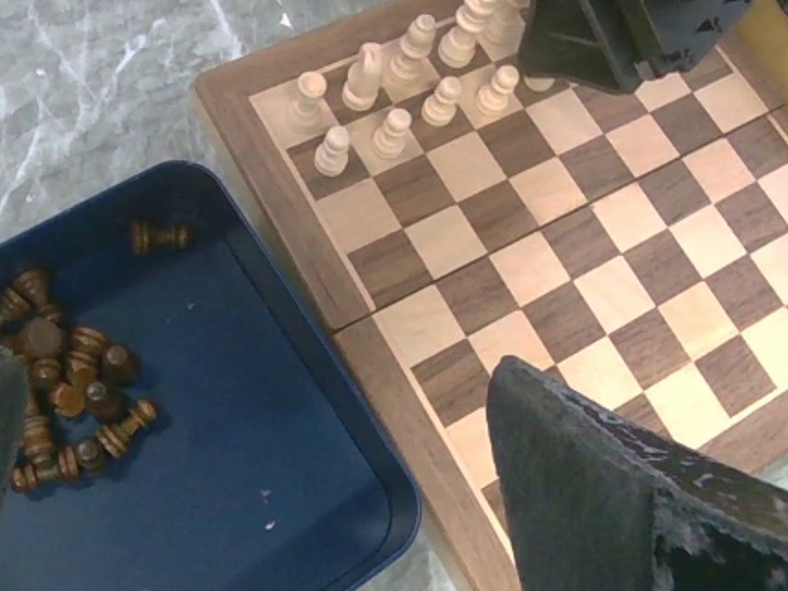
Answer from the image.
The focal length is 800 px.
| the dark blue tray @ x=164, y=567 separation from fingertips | 22.1 cm |
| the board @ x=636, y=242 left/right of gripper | right |
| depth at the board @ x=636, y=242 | 38.7 cm |
